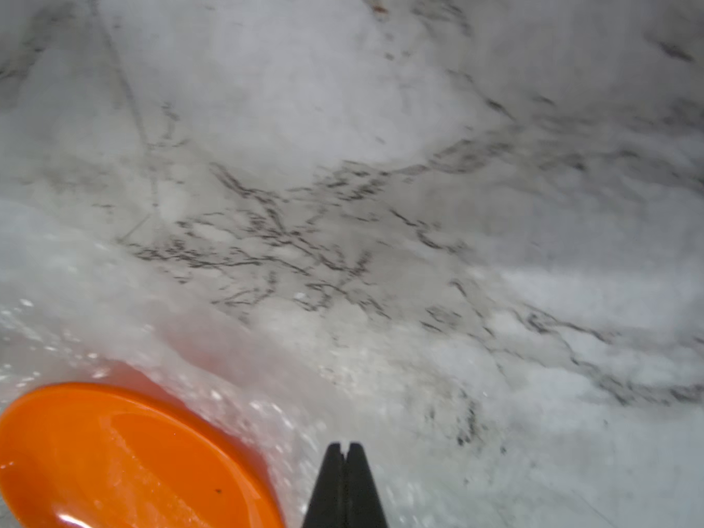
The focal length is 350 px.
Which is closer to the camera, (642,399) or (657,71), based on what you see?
(657,71)

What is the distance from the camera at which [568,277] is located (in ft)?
0.444

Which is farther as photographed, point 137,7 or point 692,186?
point 137,7

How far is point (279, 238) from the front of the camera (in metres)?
0.154

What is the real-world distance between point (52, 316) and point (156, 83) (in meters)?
0.133

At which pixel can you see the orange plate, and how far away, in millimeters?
(129, 484), 196 millimeters

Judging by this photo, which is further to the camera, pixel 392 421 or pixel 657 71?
pixel 392 421

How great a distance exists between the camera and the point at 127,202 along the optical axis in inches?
6.50

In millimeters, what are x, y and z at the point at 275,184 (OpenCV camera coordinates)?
(-33, -32, 149)

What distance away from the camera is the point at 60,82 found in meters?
0.159

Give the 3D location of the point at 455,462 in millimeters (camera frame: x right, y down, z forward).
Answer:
(47, 84, 159)

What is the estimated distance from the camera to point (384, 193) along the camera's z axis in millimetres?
142

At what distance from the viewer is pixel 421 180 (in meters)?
0.138

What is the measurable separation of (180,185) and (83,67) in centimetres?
6.5

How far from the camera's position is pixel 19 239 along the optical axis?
0.182 m

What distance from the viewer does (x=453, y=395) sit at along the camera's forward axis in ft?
0.501

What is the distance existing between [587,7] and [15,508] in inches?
14.07

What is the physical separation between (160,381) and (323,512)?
14.9cm
